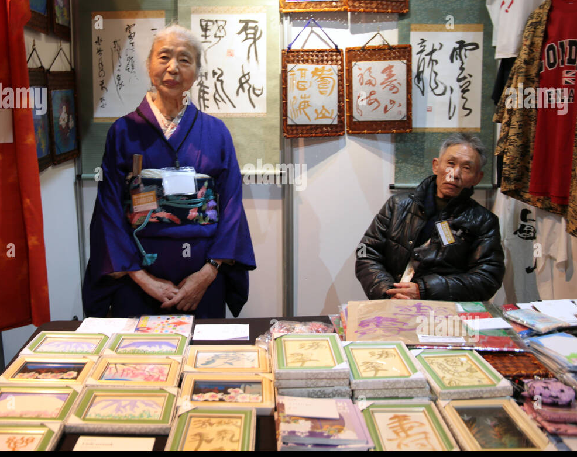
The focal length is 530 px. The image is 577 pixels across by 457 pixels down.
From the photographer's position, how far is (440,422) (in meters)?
1.15

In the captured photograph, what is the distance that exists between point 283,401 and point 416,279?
127 cm

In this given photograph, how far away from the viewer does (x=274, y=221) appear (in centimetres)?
323

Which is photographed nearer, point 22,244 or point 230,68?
point 22,244

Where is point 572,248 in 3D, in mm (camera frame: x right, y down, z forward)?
(1408, 98, 2653)

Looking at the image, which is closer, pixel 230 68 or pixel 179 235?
pixel 179 235

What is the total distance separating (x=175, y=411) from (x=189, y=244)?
1055mm

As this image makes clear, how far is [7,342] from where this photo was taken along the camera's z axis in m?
2.36

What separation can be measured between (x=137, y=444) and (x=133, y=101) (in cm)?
238

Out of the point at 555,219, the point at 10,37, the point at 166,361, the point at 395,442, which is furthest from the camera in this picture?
the point at 555,219

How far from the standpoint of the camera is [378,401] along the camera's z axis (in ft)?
4.02

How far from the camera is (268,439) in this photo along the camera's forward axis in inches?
44.6

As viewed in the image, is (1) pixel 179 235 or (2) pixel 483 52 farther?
(2) pixel 483 52

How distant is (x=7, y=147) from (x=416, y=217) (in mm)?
1681

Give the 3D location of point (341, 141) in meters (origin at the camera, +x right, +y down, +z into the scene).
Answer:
(0.32, -0.53, 3.19)

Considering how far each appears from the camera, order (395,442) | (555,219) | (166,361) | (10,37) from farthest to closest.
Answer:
(555,219) > (10,37) > (166,361) > (395,442)

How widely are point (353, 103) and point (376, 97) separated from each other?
143 millimetres

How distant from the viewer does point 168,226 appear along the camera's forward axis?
7.05ft

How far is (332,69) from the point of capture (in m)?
3.08

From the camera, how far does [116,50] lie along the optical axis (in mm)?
3009

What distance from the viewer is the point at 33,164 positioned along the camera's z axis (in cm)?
175

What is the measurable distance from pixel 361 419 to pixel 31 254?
4.08 ft

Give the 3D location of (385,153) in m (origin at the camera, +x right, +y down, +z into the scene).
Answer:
(0.59, -0.46, 3.22)
